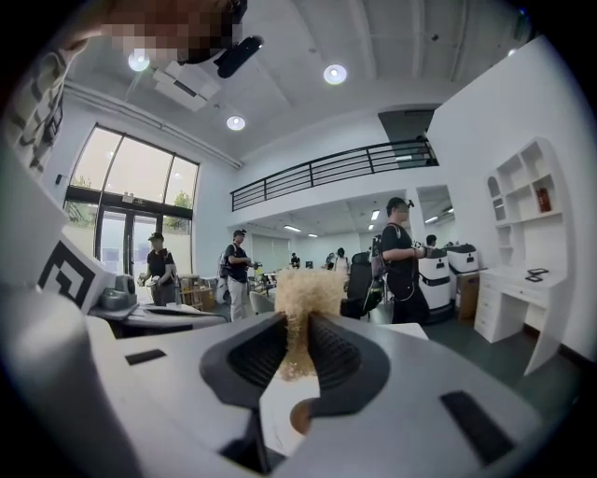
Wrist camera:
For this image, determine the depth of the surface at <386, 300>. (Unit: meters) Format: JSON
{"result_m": 2.69}
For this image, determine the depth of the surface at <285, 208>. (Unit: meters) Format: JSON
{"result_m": 3.52}
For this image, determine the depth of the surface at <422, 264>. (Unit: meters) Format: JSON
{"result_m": 1.57}
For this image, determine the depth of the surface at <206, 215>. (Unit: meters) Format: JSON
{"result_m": 3.74}
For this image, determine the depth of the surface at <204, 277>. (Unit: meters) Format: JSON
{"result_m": 3.36}
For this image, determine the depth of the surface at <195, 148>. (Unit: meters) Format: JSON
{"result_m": 3.25}
